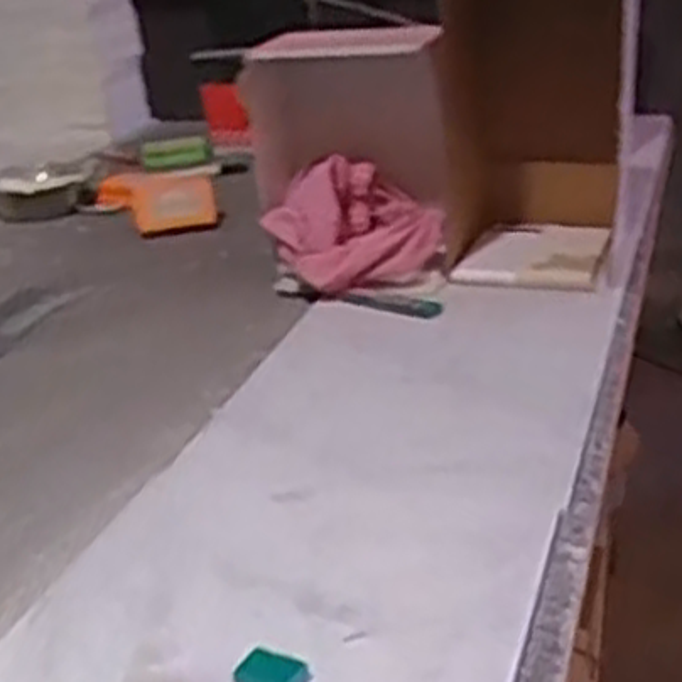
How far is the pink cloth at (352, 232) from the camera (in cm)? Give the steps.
Endpoints: (299, 171), (421, 272)
Actual span ~ 16.3 cm
Apparent span = sqrt((421 - 299)**2 + (272 - 171)**2) = 158 px
Focal length ~ 1170 px
Distance from the camera = focal length * actual span / apparent span = 1170 * 16.3 / 158 = 120.7 cm
